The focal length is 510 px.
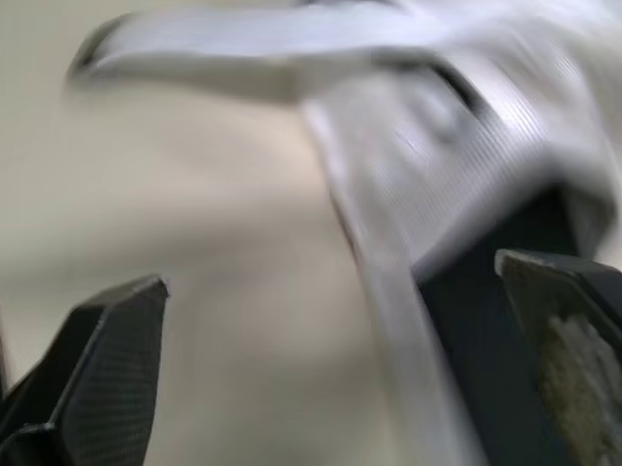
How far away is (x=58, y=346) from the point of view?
66 millimetres

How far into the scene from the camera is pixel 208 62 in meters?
0.185

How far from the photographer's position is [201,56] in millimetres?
185

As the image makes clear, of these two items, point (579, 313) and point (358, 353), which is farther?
point (358, 353)

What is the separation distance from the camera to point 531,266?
90mm

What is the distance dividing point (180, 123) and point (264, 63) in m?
0.046

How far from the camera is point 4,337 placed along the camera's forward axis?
12.4 centimetres

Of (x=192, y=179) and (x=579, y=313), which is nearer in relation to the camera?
(x=579, y=313)

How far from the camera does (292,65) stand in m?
0.200

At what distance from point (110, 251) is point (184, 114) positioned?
0.057m

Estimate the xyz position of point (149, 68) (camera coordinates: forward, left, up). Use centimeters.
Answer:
(17.4, 5.5, 5.6)

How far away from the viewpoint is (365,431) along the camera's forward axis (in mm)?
151

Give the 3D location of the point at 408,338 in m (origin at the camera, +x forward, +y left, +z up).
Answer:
(0.171, -0.032, -0.036)

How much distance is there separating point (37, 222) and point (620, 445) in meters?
0.140

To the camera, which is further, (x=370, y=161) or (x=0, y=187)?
(x=370, y=161)

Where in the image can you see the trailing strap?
(260, 43)

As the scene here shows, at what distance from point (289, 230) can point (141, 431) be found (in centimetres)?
9.7

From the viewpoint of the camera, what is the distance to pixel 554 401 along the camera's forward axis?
81 mm
